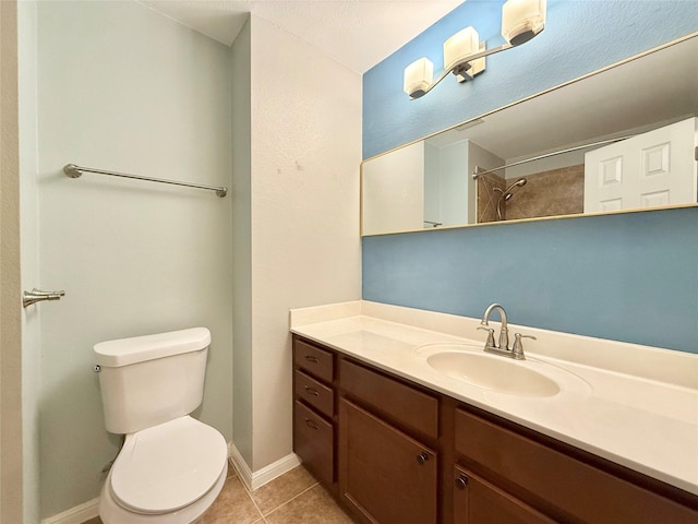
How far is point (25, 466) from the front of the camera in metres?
0.87

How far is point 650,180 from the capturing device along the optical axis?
882 millimetres

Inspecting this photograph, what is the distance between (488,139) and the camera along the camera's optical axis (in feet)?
4.17

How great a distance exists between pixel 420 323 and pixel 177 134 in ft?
5.65

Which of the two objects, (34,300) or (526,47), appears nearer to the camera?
(34,300)

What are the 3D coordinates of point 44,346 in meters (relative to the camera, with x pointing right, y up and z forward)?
(-1.32, -0.37, 1.15)

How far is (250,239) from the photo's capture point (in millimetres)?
1408

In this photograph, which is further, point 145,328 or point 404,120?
point 404,120

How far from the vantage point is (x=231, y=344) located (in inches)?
64.7

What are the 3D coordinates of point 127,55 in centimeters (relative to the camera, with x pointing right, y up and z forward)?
(-110, 103, 132)

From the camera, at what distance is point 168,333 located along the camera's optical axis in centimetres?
137

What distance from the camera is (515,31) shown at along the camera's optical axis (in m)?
1.05

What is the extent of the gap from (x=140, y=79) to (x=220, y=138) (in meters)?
0.42

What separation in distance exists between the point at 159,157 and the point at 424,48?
1.61 metres

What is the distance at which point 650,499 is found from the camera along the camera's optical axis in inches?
20.4

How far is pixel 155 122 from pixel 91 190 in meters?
0.47

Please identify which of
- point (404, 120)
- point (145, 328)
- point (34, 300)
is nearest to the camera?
point (34, 300)

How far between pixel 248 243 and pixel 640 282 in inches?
64.5

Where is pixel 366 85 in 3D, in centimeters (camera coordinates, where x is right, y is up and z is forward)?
(13, 125, 189)

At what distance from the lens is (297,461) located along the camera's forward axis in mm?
1586

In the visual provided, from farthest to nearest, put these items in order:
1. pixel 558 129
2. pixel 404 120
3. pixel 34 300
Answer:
pixel 404 120 → pixel 558 129 → pixel 34 300

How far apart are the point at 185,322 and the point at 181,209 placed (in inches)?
24.9

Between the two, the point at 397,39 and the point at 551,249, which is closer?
the point at 551,249
